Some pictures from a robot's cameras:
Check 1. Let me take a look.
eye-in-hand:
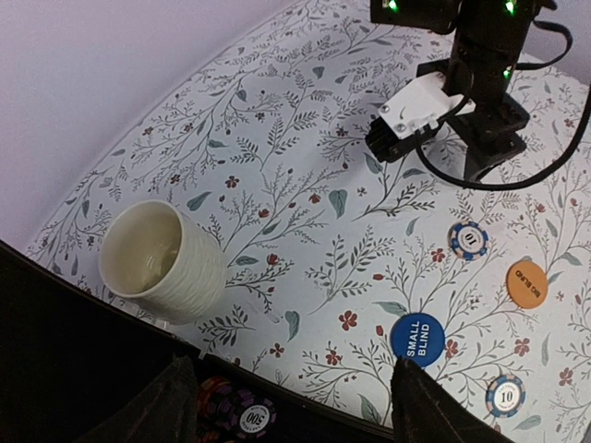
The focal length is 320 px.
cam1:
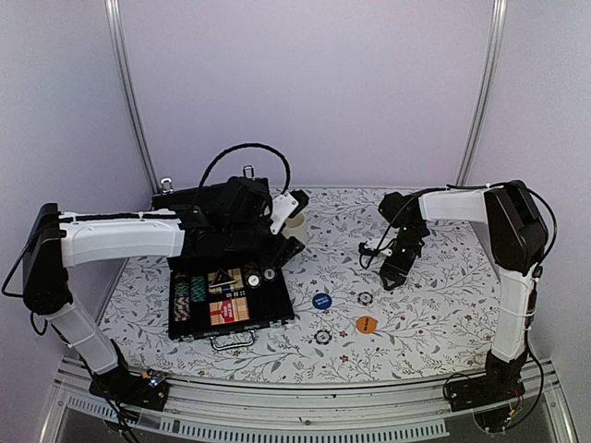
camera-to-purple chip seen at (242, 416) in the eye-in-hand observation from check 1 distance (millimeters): 207
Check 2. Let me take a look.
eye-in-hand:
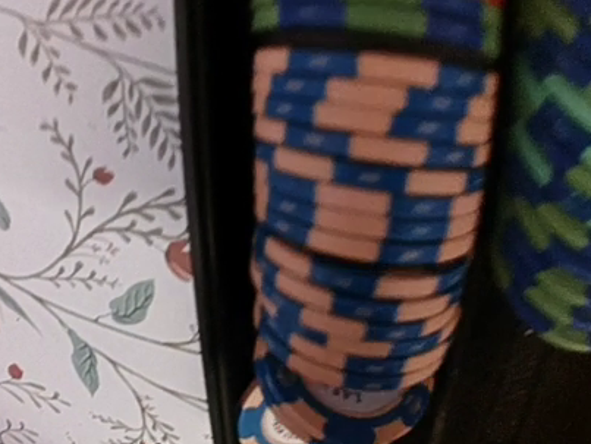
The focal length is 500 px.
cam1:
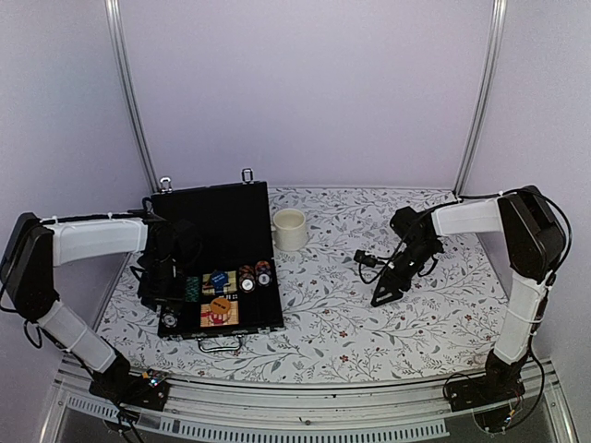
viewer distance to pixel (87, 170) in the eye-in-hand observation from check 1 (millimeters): 428
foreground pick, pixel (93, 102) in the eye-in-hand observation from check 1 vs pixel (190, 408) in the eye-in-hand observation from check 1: pixel (190, 408) in the eye-in-hand observation from check 1
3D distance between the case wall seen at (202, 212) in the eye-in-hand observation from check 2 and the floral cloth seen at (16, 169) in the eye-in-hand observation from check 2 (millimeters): 84
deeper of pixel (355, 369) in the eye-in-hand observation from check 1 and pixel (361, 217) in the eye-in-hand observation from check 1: pixel (361, 217) in the eye-in-hand observation from check 1
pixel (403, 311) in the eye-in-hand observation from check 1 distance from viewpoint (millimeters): 259
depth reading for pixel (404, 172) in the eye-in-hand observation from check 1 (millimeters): 326
